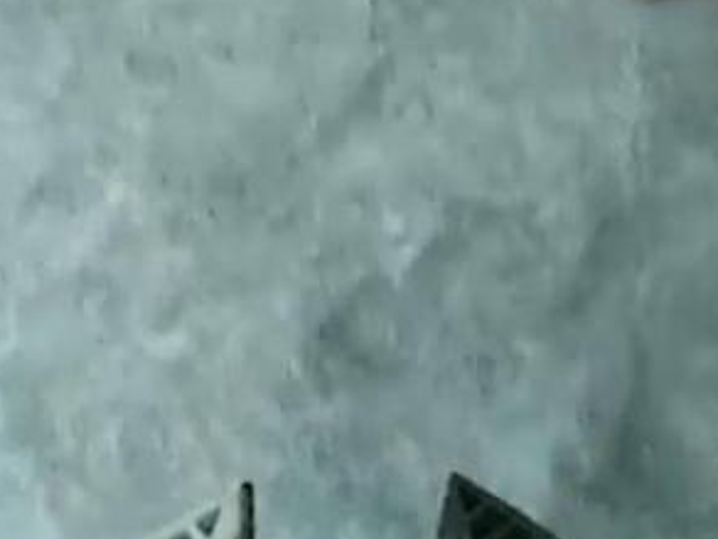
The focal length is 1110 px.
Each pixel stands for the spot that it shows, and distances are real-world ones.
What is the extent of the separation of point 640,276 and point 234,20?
8.8 centimetres

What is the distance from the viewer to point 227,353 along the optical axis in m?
0.18

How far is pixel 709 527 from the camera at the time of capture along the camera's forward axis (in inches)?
6.38

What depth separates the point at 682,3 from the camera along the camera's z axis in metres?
0.20

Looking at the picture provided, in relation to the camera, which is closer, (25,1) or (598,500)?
(598,500)

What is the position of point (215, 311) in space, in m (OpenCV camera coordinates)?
(-0.024, 0.007, 0.182)

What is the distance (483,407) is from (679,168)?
0.06 metres

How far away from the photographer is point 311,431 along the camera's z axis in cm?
17.2

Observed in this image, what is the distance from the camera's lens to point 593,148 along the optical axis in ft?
0.63

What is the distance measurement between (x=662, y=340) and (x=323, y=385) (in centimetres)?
5.4

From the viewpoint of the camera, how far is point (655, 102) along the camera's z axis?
0.20 meters

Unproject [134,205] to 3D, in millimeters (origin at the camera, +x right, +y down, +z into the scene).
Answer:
(-39, -11, 192)

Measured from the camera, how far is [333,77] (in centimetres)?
20.2

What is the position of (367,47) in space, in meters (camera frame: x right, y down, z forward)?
(0.002, -0.040, 0.204)

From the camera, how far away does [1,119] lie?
0.20m

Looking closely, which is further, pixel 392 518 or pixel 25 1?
pixel 25 1

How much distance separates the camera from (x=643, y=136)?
0.631 ft

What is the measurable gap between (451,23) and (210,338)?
7.4 cm

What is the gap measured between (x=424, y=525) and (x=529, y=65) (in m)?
0.09
